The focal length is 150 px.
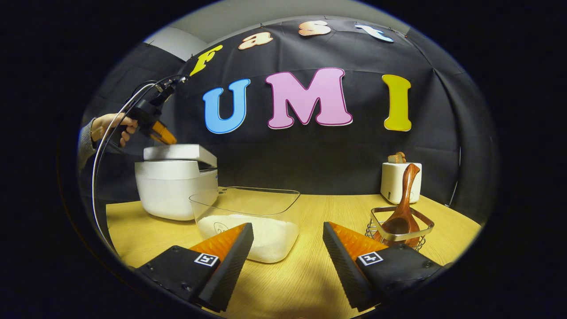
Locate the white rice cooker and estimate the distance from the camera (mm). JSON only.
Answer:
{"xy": [175, 184], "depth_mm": 282}

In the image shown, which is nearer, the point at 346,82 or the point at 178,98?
the point at 346,82

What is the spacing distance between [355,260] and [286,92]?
0.63m

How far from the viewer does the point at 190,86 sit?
651 millimetres

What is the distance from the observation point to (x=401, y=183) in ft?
1.16

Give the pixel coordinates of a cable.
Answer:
[94, 178]

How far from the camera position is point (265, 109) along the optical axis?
1.906 ft

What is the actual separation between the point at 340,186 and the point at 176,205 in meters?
0.63

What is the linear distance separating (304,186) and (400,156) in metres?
0.45

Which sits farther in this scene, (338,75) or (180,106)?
(180,106)

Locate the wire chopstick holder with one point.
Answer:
[411,235]

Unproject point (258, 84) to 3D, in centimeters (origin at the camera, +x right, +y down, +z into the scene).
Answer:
(-12.7, -41.9, 56.2)

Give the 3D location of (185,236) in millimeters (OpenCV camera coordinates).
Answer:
(-249, 206, 243)

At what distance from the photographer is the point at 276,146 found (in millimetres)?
617

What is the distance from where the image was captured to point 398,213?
0.15 meters

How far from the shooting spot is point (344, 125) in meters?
0.52

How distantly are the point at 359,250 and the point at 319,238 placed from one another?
0.23 m

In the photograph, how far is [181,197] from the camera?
0.30 m

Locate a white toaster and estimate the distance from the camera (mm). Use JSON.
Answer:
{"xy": [398, 181], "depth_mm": 369}

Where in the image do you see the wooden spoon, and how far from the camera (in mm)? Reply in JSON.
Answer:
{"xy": [402, 208], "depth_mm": 145}

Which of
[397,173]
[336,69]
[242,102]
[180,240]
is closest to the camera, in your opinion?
[180,240]

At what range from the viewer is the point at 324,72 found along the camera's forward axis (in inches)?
18.71
